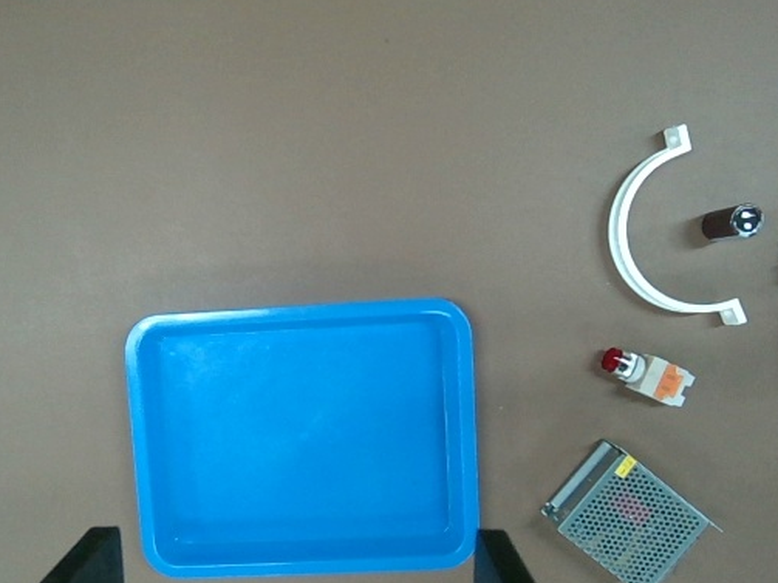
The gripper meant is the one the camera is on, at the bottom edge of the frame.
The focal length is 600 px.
Are the gripper fingertips closer than 43 inches to the blue tray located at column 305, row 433?
A) Yes
B) No
A)
